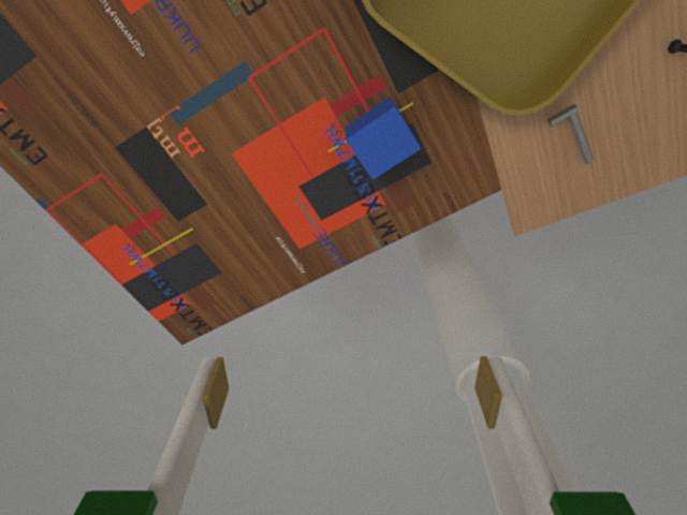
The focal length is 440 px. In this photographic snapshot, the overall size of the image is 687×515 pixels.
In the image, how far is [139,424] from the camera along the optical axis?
6.592 ft

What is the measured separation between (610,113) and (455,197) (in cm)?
15.2

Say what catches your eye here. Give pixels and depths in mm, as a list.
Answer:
- block (381, 138): 360 mm
- hex key (575, 130): 391 mm

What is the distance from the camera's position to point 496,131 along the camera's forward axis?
0.40 meters

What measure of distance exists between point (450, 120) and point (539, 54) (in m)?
0.09

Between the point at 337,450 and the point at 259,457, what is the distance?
0.39 meters

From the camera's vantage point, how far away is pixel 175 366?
5.976 ft

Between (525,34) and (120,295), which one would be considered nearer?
(525,34)

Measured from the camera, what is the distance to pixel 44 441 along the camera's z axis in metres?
2.07

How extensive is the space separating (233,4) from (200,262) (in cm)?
25.0

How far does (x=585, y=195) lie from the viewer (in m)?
0.43

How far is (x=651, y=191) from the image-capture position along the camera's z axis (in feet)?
4.68

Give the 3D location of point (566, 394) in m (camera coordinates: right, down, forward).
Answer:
(0.981, 0.603, 1.918)

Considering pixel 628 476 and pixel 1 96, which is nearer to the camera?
pixel 1 96

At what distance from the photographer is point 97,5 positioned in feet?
1.14

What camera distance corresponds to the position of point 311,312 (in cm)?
167.9

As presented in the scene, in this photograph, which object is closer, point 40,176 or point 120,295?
point 40,176

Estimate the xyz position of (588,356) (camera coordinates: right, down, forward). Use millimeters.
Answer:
(1016, 411, 1803)
